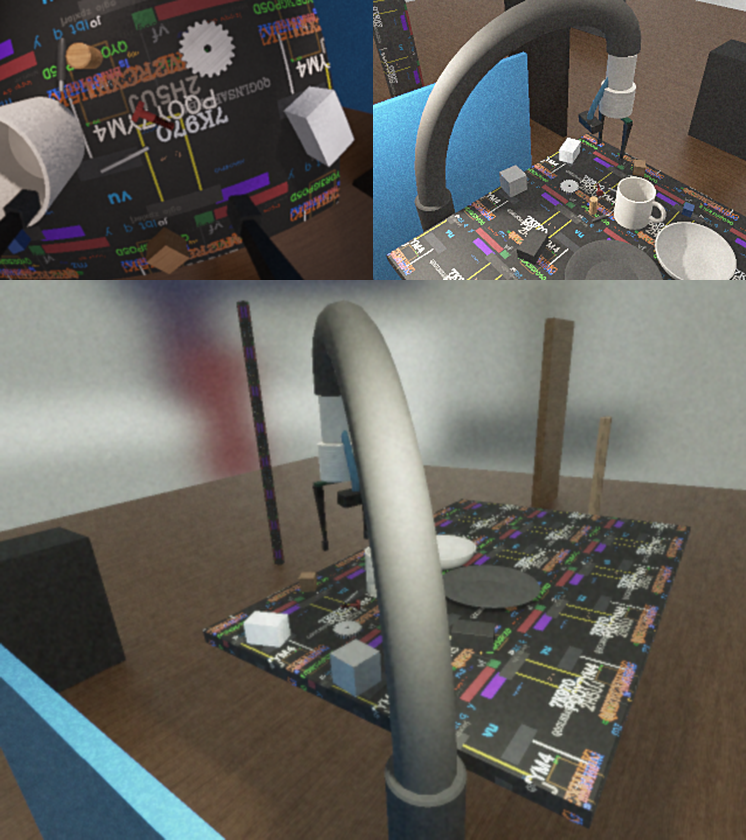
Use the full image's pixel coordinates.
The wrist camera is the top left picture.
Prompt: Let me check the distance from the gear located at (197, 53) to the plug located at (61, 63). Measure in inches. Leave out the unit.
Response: 4.9

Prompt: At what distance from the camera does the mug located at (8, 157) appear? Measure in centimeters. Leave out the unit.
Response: 20.0

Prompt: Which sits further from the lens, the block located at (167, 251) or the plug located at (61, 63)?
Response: block

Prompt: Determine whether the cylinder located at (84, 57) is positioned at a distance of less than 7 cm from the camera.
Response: No

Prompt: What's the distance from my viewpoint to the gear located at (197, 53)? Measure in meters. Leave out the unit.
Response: 0.205

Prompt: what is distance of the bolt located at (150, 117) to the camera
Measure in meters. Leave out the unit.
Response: 0.210

